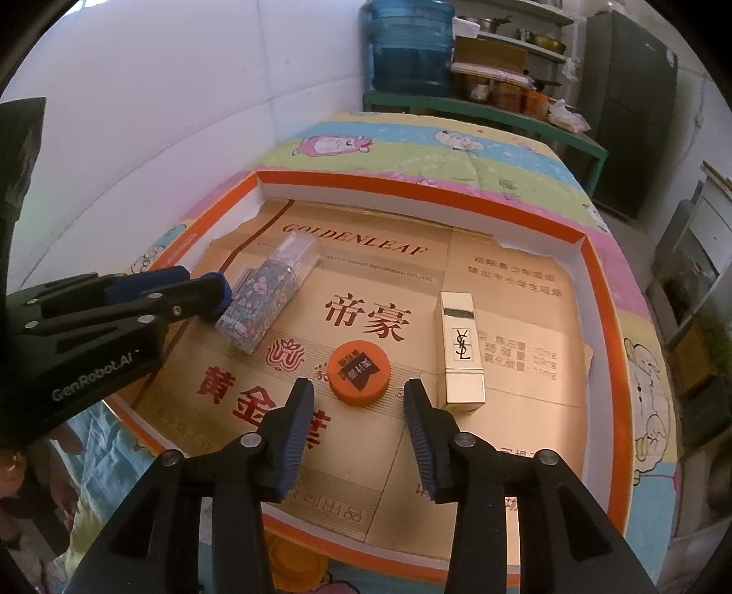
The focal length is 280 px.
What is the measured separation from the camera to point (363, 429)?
122 millimetres

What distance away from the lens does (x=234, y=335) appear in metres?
0.136

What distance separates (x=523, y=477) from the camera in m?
0.062

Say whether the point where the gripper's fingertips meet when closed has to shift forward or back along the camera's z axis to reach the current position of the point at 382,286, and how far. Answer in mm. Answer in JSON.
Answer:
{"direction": "forward", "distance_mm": 42}

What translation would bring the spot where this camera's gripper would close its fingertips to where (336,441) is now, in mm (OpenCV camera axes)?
(-12, 22, -10)

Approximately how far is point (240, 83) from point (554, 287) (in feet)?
1.473

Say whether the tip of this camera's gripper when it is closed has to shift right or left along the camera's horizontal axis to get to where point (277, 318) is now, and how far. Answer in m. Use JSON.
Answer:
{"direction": "left", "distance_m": 0.050}

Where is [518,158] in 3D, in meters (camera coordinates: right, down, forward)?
(0.251, -0.246, 0.349)

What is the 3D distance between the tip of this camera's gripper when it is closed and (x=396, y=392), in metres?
0.016

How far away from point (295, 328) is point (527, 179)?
0.347 metres

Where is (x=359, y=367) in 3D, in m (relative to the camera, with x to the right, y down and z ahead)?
(-0.001, 0.025, 0.127)

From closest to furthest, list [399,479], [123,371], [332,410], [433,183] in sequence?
[123,371]
[399,479]
[332,410]
[433,183]

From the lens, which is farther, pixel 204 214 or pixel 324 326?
pixel 204 214

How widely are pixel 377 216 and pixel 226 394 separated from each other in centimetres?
17.5

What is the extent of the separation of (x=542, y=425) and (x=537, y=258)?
0.438 ft

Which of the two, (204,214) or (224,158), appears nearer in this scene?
(204,214)

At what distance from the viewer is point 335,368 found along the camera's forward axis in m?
0.127

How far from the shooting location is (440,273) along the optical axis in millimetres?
179

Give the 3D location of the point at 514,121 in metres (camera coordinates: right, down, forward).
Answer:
(0.458, -0.571, 0.606)

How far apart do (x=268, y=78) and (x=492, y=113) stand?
0.651m

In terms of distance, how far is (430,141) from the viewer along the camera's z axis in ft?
1.209

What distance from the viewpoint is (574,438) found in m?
0.107

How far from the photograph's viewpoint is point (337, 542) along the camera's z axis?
0.074 meters

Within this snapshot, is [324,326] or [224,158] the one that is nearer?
[324,326]

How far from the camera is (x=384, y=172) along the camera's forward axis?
0.938 ft

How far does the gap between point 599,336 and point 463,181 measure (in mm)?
220

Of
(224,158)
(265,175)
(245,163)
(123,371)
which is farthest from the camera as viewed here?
(245,163)
